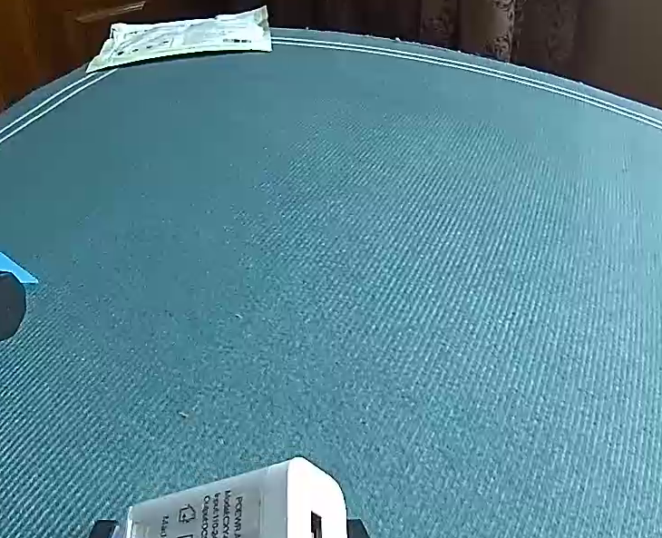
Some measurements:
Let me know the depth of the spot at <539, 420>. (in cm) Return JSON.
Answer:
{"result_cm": 15.3}
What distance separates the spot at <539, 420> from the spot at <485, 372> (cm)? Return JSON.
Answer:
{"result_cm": 2.3}
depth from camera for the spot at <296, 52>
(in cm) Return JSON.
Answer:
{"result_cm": 40.4}
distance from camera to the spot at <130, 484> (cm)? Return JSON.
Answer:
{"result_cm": 13.3}
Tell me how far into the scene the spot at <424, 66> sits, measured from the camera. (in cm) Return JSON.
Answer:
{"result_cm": 38.2}
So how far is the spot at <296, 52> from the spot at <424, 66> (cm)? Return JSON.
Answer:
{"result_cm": 9.5}
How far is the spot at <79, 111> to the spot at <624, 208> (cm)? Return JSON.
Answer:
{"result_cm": 32.7}
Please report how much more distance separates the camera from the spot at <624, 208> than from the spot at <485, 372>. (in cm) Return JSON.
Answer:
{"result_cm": 8.3}
